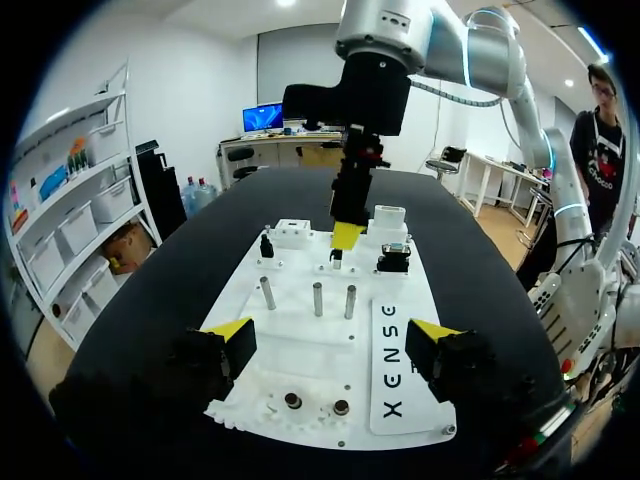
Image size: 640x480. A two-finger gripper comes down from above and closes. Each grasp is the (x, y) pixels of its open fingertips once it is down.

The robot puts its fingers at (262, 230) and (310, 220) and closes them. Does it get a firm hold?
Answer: No

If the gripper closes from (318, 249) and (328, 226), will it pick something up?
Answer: No

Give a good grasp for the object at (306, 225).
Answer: [[267, 240], [318, 227]]

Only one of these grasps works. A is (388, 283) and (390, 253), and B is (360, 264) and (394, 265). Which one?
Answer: A

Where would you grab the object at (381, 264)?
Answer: [[369, 270], [411, 264]]

